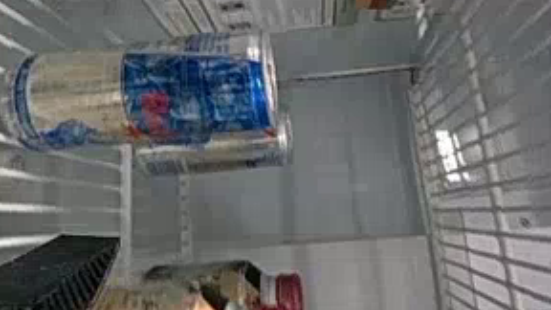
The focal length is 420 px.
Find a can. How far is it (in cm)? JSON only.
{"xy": [234, 150], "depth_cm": 34.0}
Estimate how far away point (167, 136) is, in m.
0.20
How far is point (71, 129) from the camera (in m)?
0.20
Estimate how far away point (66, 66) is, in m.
0.20
